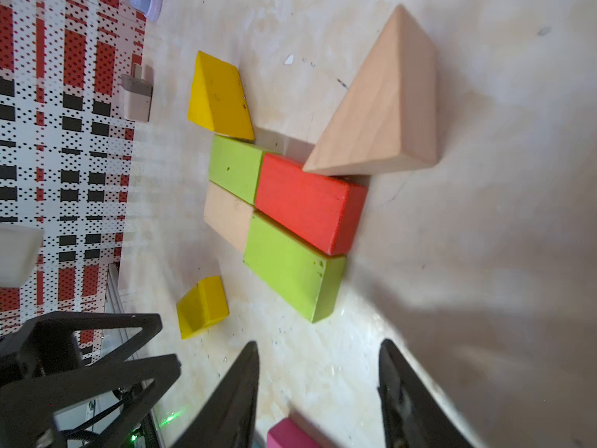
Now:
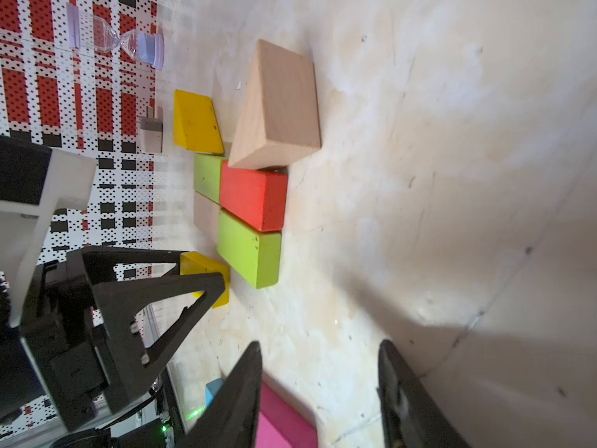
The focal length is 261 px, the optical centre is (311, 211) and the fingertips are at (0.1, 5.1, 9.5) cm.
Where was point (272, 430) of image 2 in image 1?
out of view
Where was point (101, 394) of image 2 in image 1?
out of view
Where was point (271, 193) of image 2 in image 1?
[348, 209]
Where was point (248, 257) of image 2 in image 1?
[299, 280]
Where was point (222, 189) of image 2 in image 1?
[260, 187]
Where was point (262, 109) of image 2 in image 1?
[398, 109]
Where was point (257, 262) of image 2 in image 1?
[319, 291]
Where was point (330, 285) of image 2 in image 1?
[428, 336]
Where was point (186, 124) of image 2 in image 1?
[211, 98]
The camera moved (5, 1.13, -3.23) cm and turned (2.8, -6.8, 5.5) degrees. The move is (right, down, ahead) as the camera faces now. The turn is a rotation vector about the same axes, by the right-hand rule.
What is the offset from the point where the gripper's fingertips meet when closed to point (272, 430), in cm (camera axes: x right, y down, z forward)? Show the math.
Same point in image 1: out of view, so can't triangulate
Depth by eye ≈ 13.7 cm
Right of the camera ≈ -2.1 cm
Down from the camera ≈ 10.7 cm
Offset = (right, down, depth) − fingertips = (-2.1, 10.7, 13.7) − (0.1, 5.1, 9.5) = (-2.2, 5.6, 4.2) cm
Between the fingers? no
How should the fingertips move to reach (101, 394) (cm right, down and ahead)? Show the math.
Same point in image 1: out of view, so can't triangulate
Depth by eye ≈ 14.8 cm
Right of the camera ≈ -12.0 cm
Down from the camera ≈ 9.7 cm
Offset = (right, down, depth) − fingertips = (-12.0, 9.7, 14.8) − (0.1, 5.1, 9.5) = (-12.1, 4.6, 5.3) cm
Between the fingers? no
